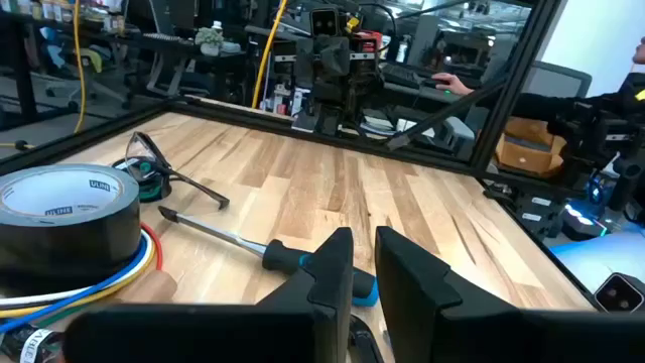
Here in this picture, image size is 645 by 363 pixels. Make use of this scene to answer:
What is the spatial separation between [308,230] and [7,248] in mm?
284

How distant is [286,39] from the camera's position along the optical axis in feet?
3.51

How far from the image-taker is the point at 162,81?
2.79 m

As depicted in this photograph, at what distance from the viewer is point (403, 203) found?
0.56 metres

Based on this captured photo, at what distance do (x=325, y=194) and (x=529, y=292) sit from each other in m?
0.31

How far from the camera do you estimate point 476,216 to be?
57.7 centimetres

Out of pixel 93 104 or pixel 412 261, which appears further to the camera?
pixel 93 104

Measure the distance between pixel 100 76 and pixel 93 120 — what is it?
718mm

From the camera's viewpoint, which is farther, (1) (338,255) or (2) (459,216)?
(2) (459,216)

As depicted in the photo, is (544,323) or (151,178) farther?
(151,178)

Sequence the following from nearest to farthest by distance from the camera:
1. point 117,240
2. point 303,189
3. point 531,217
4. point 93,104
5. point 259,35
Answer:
point 117,240 < point 303,189 < point 531,217 < point 259,35 < point 93,104

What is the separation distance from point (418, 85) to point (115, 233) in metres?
1.05

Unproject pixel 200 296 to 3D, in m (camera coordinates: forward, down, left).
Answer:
(0.291, 0.100, 0.112)

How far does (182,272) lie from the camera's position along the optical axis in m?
0.31

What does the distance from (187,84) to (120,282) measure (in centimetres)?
299.0

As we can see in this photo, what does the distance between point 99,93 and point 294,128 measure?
335.7cm

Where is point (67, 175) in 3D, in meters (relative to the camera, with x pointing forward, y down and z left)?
(0.293, -0.008, 0.235)

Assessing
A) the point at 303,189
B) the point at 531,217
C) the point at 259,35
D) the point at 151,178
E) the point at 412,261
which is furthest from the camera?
the point at 259,35

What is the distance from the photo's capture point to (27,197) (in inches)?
10.25

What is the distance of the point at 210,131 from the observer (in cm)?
67.9

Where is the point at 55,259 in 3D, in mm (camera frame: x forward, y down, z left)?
(238, 55, 199)

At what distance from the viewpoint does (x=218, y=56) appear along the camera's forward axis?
191.1 cm

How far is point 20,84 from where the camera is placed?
7.710 ft
